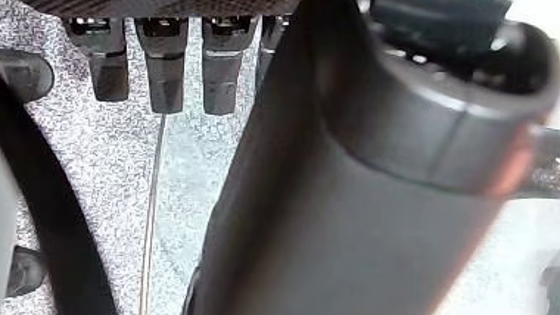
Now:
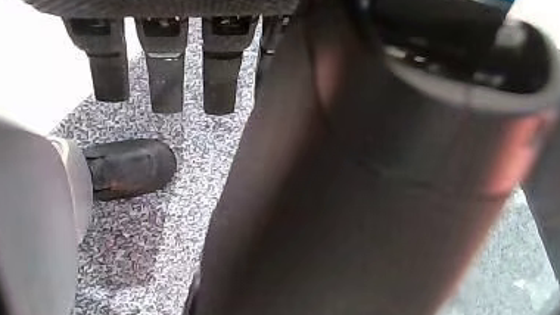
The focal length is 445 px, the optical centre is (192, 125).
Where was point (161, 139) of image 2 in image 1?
[43, 55]
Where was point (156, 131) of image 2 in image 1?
[40, 47]
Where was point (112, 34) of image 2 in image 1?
on the gripper
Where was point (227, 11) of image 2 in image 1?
on the gripper
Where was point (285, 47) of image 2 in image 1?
on the gripper
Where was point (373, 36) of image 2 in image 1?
on the gripper
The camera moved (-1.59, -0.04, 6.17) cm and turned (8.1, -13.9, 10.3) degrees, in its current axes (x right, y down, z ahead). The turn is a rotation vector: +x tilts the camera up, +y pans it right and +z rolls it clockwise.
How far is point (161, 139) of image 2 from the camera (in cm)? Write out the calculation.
Same point in image 1: (43, 55)
Lens distortion: small
Without the rotation = (43, 55) rotated by (-8.1, 13.9, -10.3) degrees = (153, 137)
Disparity in x = 153 - 161 = -8 px, too small to triangulate
Estimated depth ≈ 61.7 cm
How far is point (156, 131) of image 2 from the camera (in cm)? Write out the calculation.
Same point in image 1: (40, 47)
Lens distortion: small
Without the rotation = (40, 47) rotated by (-8.1, 13.9, -10.3) degrees = (149, 130)
Disparity in x = 149 - 156 = -7 px, too small to triangulate
Estimated depth ≈ 61.9 cm
